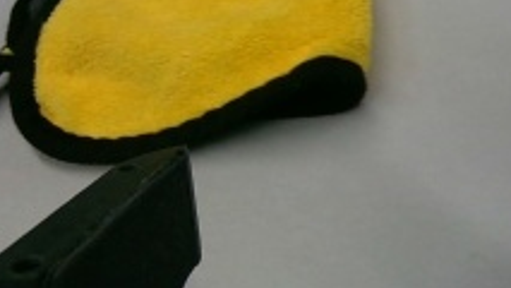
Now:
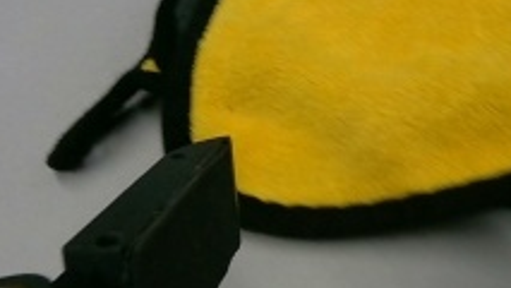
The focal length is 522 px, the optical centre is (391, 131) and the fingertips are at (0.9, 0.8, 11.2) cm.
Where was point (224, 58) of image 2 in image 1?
[62, 33]
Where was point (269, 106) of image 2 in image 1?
[100, 66]
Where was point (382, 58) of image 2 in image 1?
[192, 17]
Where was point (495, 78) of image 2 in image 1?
[269, 15]
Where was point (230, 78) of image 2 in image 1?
[67, 47]
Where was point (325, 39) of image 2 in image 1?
[148, 10]
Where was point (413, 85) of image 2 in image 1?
[208, 30]
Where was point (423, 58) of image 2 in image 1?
[223, 12]
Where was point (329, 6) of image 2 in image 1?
out of view
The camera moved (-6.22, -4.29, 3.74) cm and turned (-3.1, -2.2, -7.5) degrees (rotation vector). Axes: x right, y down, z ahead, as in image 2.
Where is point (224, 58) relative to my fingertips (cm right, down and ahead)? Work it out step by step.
Match in image 1: (62, 33)
Lens distortion: small
With the camera's turn undone = (62, 33) rotated by (3.1, 2.2, 7.5) degrees = (102, -35)
Disparity in x = 102 - 224 = -122 px
Pixels from centre = 102 - 391 = -289 px
Depth = (focal length * move right - pixels from centre * move ahead) / disparity = (522 * (-6.22) - (-289) * 3.74) / (-122) = (-3246.84 - (-1080.86)) / (-122) = -2165.98 / (-122) = 17.8 cm
Right of the camera = (x - centre x) * depth / focal length = (224 - 391) * 17.8 / 522 = -5.7 cm
Down from the camera = (y - centre y) * depth / focal length = (58 - 131) * 17.8 / 522 = -2.5 cm
From the fingertips = (right, down, depth) - fingertips = (-5.7, -2.5, 17.8) - (0.9, 0.8, 11.2) = (-6.6, -3.3, 6.6) cm
Between the fingers? no
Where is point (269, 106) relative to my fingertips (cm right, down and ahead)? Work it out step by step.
Match in image 1: (100, 66)
Lens distortion: small
With the camera's turn undone = (100, 66) rotated by (3.1, 2.2, 7.5) degrees = (136, 3)
Disparity in x = 136 - 269 = -133 px
Pixels from centre = 136 - 391 = -255 px
Depth = (focal length * move right - pixels from centre * move ahead) / disparity = (522 * (-6.22) - (-255) * 3.74) / (-133) = (-3246.84 - (-953.7)) / (-133) = -2293.14 / (-133) = 17.2 cm
Right of the camera = (x - centre x) * depth / focal length = (269 - 391) * 17.2 / 522 = -4.0 cm
Down from the camera = (y - centre y) * depth / focal length = (106 - 131) * 17.2 / 522 = -0.8 cm
From the fingertips = (right, down, depth) - fingertips = (-4.0, -0.8, 17.2) - (0.9, 0.8, 11.2) = (-4.9, -1.6, 6.0) cm
Between the fingers? no
